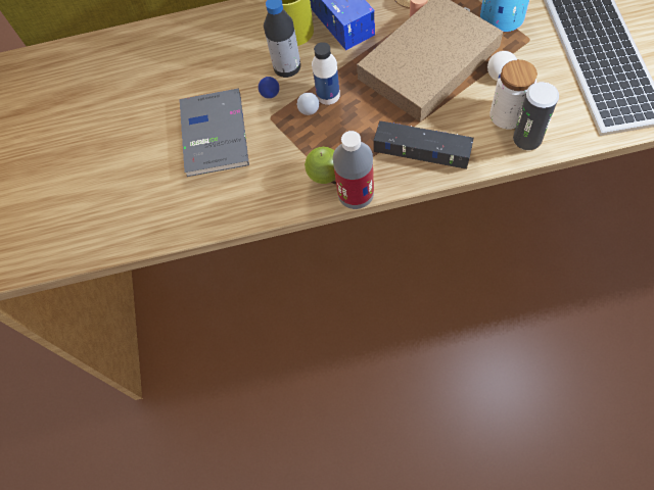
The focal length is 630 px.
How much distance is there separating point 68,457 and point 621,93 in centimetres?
168.2

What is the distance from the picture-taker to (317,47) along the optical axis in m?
1.143

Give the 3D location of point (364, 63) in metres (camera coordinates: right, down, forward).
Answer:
(0.073, -0.353, 1.228)

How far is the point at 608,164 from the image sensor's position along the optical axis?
205.3 cm

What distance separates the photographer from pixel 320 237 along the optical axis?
2031 millimetres

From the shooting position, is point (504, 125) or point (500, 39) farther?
point (500, 39)

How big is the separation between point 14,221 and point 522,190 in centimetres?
149.3

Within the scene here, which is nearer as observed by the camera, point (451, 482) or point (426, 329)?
point (451, 482)

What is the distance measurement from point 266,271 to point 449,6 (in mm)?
1017

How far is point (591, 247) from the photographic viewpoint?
1935mm

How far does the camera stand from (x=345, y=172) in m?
1.035

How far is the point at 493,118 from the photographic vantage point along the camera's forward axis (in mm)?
1183

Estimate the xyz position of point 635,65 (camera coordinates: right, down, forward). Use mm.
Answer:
(588, -342, 1204)

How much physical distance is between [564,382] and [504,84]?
1.013 m

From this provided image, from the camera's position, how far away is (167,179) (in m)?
1.206

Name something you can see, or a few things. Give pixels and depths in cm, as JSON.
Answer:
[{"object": "keyboard", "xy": [605, 63], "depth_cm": 121.2}, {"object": "can", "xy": [535, 115], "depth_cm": 106.8}, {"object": "ball", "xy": [269, 87], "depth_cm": 123.2}, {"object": "jar", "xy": [511, 92], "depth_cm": 109.3}]

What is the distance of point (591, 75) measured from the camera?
3.948 feet
